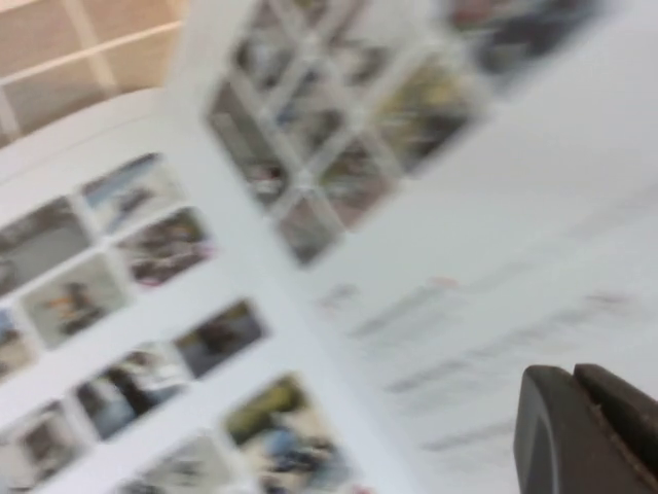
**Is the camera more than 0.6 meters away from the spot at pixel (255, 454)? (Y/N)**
N

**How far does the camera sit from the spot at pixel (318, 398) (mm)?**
294 millimeters

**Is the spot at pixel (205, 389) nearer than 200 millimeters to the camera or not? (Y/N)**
N

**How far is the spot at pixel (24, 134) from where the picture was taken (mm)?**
303 millimeters

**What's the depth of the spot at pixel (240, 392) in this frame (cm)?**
28.3 centimeters

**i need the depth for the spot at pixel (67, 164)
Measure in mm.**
294 millimeters

